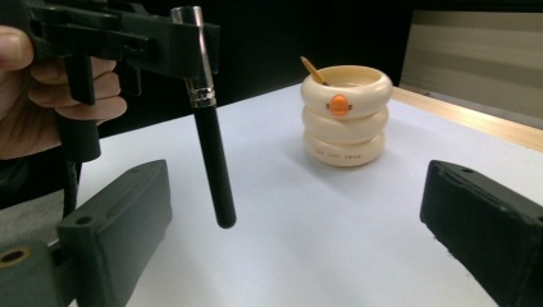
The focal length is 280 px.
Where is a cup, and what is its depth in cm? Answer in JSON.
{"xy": [346, 111], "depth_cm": 28.5}
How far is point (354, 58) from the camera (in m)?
1.145
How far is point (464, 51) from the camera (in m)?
1.299
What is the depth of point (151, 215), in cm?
7.8
